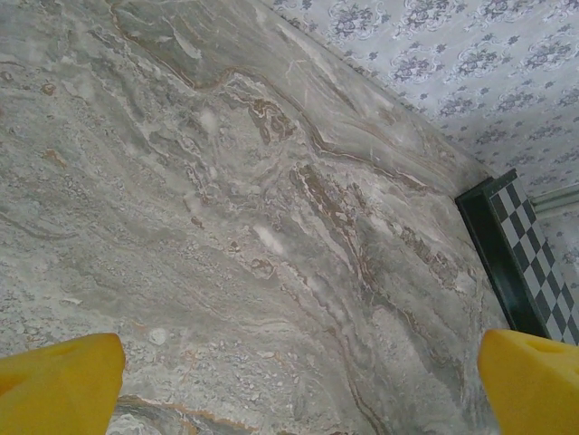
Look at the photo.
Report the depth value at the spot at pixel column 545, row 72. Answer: It's about 19.1 inches away.
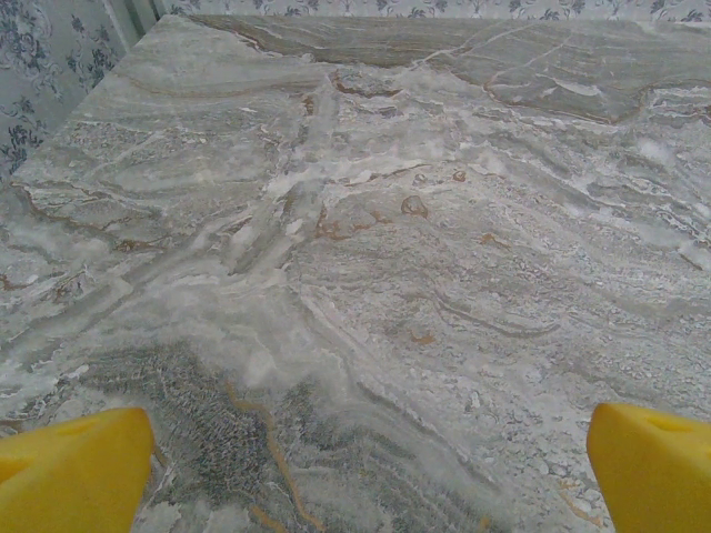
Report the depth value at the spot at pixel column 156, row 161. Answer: It's about 10.0 inches away.
